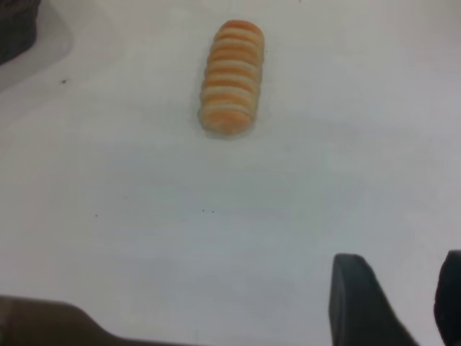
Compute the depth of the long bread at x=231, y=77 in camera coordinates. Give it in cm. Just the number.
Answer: 47.0
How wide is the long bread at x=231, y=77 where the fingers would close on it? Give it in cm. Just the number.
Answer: 6.3
